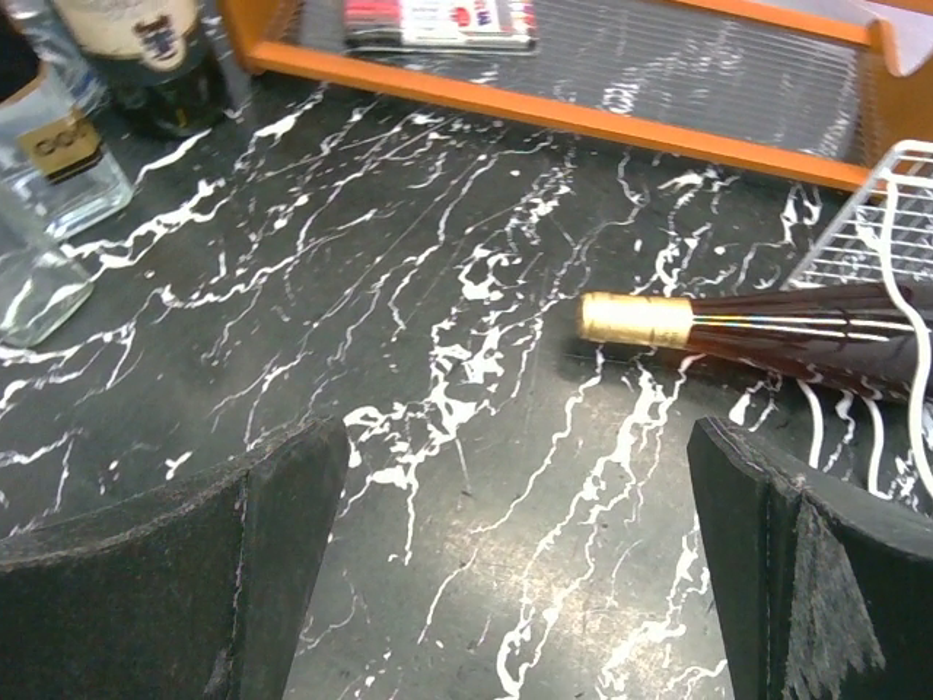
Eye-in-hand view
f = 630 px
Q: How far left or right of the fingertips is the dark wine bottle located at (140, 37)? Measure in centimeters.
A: left by 22.4 centimeters
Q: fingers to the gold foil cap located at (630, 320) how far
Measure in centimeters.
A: 21.9 centimeters
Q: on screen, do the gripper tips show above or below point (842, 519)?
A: above
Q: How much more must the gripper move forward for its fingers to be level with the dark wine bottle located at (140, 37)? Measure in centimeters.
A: 29.0 centimeters
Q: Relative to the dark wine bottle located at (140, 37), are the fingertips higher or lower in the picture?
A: lower
